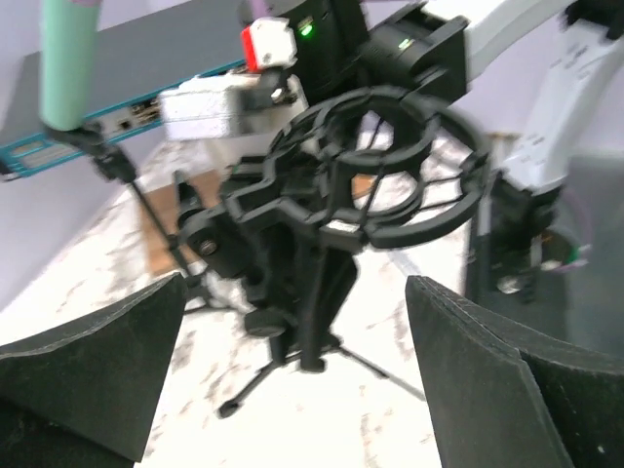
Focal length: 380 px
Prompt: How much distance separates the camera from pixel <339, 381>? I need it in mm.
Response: 510 mm.

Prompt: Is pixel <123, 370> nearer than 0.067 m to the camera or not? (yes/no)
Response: No.

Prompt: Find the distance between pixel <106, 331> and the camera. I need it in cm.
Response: 9.2 cm.

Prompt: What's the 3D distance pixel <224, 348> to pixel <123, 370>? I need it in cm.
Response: 48.2 cm.

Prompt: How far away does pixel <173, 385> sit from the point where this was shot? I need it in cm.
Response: 52.7 cm.

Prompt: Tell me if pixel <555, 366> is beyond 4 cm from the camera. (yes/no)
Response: Yes.

